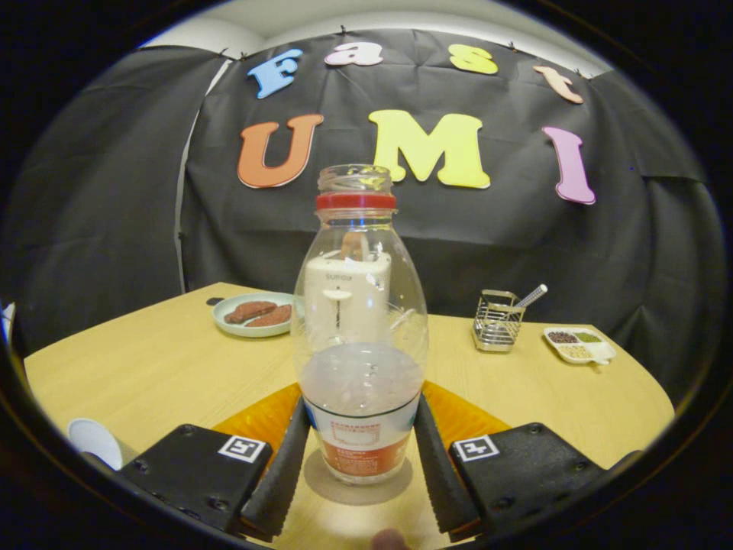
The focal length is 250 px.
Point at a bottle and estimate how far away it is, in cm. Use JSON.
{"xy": [358, 327], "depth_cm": 9.0}
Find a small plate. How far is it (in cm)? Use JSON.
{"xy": [280, 299], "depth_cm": 57.7}
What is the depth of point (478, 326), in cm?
41.3
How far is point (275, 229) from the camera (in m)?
0.71
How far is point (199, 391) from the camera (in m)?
0.26
